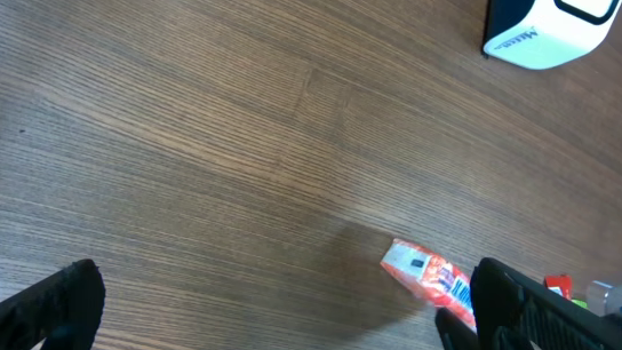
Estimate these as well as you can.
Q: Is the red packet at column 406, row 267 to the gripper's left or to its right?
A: Right.
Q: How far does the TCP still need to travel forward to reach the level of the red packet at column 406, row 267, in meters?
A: Approx. 0.143 metres.
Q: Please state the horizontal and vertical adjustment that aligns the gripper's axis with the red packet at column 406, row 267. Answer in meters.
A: 0.089 metres right and 0.133 metres down.
